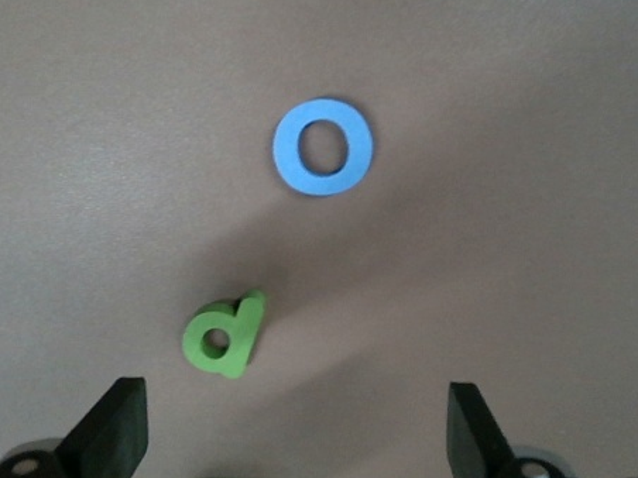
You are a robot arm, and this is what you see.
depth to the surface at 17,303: 20.2 cm
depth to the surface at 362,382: 20.8 cm
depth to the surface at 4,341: 20.6 cm
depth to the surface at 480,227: 19.2 cm
